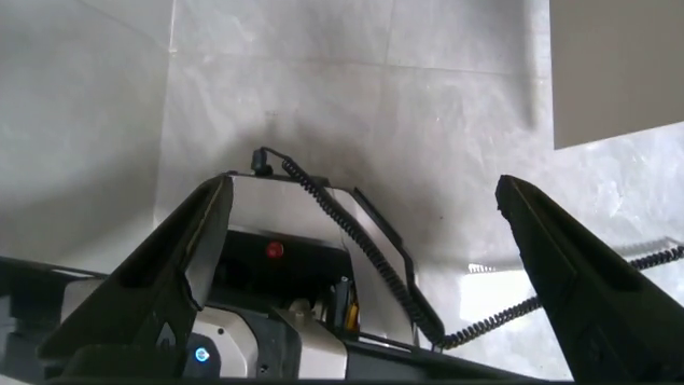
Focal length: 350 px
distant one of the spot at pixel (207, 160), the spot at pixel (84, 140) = The spot at pixel (207, 160).
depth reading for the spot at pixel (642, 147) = 26 in.
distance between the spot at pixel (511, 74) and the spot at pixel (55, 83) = 34 in.
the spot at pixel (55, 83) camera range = 25 in.
